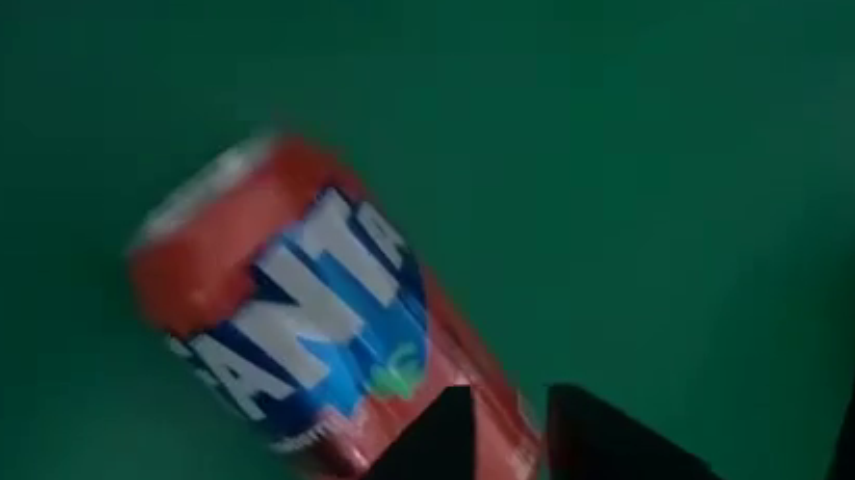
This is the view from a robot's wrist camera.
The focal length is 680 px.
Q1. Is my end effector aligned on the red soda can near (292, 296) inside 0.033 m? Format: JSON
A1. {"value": false}

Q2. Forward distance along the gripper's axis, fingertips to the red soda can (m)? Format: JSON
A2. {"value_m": 0.043}

